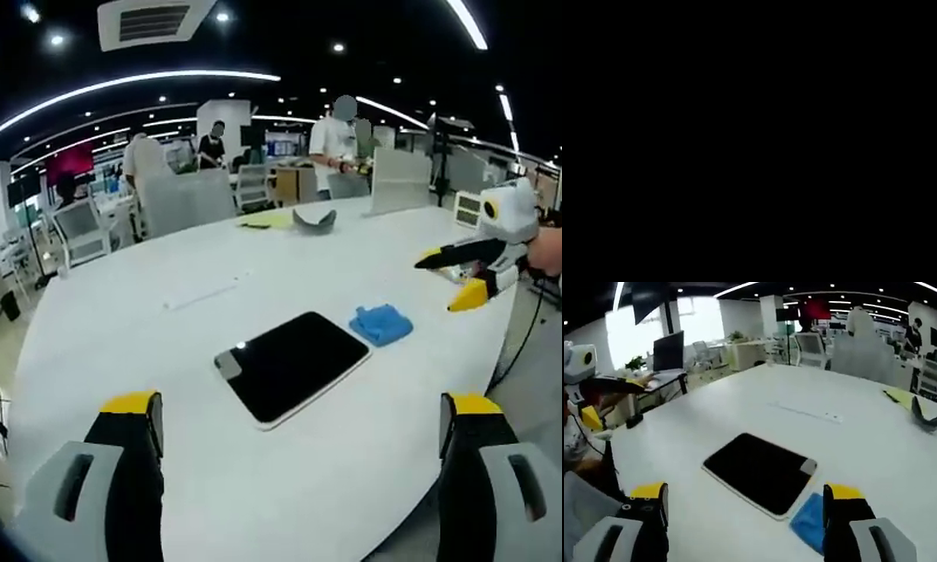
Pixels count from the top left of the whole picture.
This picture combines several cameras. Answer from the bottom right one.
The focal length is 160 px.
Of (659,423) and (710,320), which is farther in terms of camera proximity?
(710,320)

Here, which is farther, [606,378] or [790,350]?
[790,350]

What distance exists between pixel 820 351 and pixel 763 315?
15.613ft

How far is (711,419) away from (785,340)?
411.8 centimetres

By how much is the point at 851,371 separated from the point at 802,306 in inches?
89.49

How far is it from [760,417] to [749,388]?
0.996 ft

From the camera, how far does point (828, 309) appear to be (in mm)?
2029

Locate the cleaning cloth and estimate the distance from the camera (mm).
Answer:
[811,522], 217 mm

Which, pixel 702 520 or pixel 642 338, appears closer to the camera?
pixel 702 520

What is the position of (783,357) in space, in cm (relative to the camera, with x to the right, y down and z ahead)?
(101.4, -188.4, 446.3)

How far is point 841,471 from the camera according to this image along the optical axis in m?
0.308

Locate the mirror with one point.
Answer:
(760, 472)

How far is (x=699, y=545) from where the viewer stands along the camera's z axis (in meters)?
0.202

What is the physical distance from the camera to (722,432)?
19.15 inches

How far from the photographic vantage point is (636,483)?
1.030 feet

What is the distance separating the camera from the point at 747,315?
543.3cm

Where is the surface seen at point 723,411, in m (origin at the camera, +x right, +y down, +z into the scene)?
(-0.103, -0.042, 0.606)

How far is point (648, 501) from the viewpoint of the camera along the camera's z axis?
0.242 feet

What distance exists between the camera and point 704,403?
69.3 centimetres
